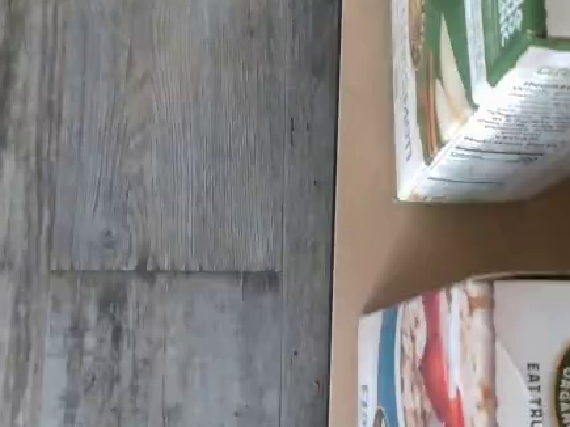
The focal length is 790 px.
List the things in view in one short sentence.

Two printed food cartons on a brown cardboard-like surface, beside a grey wood-look floor.

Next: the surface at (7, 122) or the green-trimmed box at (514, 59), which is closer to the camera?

The green-trimmed box at (514, 59)

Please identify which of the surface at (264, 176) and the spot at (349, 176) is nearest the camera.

The spot at (349, 176)

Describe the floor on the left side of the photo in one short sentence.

It is a grey, wood-look plank floor.

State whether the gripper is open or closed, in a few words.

No gripper is visible.

